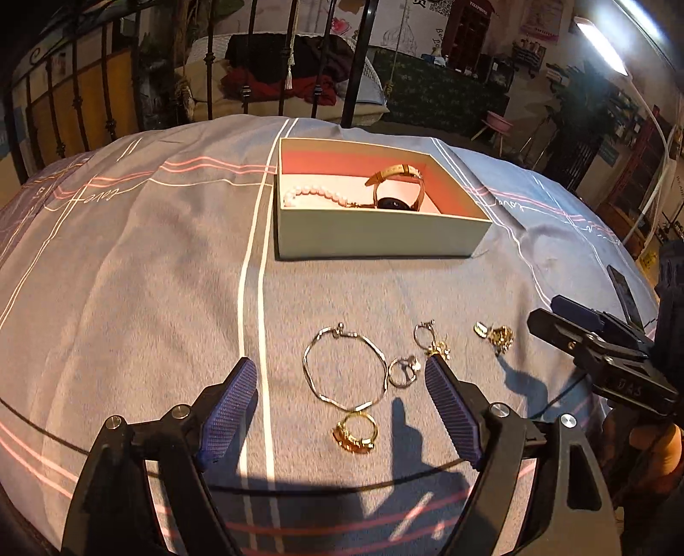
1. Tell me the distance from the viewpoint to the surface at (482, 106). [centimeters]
About 211.0cm.
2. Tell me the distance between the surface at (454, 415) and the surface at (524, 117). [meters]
About 3.486m.
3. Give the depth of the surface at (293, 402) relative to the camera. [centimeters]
About 13.3cm.
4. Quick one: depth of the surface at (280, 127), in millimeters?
About 353mm.
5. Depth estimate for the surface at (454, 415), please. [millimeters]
About 80mm.
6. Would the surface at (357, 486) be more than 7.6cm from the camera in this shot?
Yep.
